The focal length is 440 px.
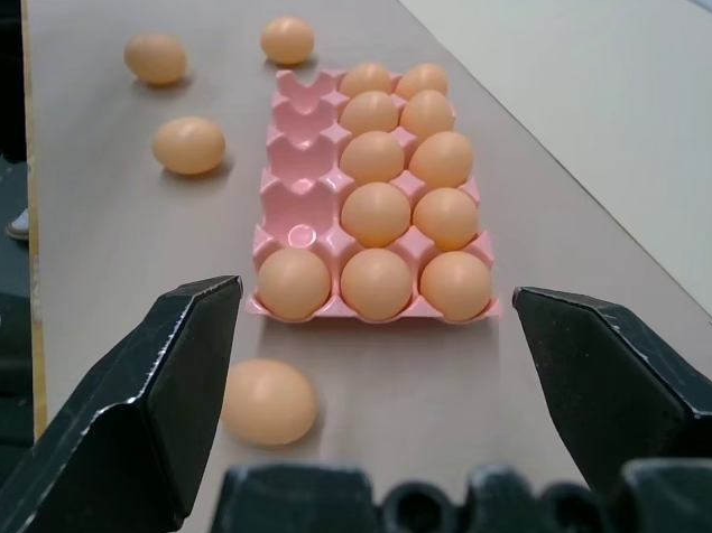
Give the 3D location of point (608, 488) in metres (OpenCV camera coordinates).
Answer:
(0.041, 0.036, 0.071)

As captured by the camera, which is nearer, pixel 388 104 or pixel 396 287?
pixel 396 287

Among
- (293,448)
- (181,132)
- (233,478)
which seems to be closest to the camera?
(233,478)

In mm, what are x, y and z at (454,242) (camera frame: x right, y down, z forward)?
(58, -14, 263)

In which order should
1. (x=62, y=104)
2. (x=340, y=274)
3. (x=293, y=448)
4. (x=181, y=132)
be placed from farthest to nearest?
(x=62, y=104) → (x=181, y=132) → (x=340, y=274) → (x=293, y=448)

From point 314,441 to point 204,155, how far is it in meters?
0.201

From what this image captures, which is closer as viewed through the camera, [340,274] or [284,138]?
[340,274]

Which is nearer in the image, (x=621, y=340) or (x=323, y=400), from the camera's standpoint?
(x=621, y=340)

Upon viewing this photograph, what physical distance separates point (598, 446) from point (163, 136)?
302 millimetres

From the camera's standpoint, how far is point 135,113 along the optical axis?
0.352 metres

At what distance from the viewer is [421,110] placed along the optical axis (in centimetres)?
32.2

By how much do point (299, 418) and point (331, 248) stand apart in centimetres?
9.5

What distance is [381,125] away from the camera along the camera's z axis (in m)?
0.312

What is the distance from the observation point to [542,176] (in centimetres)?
34.9

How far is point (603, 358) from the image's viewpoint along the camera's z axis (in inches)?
2.83

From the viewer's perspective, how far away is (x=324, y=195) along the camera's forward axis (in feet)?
0.894

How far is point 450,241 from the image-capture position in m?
0.263

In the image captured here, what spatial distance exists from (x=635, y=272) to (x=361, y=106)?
0.217 metres

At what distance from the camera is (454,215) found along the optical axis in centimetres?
26.2

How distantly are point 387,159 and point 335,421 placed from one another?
160mm

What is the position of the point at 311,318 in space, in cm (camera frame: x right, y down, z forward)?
(-2.6, 3.0, 25.9)

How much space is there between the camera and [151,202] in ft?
0.984

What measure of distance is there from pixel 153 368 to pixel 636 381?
69 mm
